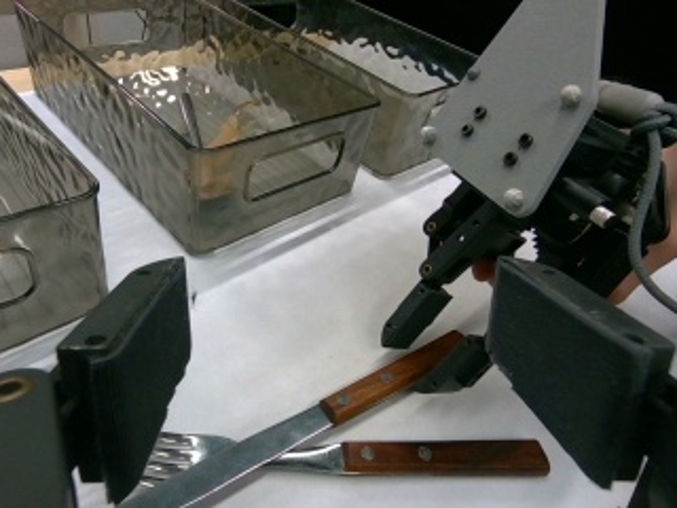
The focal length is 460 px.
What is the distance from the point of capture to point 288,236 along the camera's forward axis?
31.4 cm

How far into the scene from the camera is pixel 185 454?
189mm

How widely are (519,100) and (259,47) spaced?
29.0cm

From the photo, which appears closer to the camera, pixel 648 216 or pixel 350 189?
pixel 648 216

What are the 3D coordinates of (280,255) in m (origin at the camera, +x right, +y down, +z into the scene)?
(-0.038, 0.001, 0.298)

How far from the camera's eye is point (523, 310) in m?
0.092

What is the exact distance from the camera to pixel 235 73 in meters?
0.420

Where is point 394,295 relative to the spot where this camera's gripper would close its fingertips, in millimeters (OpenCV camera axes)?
(34, 18, 180)

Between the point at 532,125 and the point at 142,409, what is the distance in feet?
0.473

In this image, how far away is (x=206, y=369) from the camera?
0.224 metres

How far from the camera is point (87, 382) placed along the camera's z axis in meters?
0.063

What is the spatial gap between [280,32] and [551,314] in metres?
0.401

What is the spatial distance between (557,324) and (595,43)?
10.4cm

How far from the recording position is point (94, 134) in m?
0.317

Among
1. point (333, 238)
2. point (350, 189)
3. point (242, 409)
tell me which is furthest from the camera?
point (350, 189)

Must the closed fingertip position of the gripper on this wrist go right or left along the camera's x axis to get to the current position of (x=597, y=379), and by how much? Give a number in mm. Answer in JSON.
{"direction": "right", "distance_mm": 40}

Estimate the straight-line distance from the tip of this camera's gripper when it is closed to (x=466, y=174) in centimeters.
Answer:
8.4

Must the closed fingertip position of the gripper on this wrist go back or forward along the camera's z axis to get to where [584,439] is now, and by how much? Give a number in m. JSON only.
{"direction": "back", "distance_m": 0.035}

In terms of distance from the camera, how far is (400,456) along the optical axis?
205 millimetres

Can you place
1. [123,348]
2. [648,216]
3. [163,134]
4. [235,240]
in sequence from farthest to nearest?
[235,240], [163,134], [648,216], [123,348]

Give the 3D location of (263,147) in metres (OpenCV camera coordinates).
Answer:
(-0.043, -0.061, 0.258)

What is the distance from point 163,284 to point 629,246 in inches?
6.42

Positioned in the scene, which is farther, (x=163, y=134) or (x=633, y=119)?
(x=163, y=134)

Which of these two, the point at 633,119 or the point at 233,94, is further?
the point at 233,94

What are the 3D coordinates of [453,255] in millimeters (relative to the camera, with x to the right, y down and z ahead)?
(56, 1, 230)

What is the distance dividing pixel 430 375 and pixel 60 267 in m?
0.180

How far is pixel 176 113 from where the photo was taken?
40.1 cm
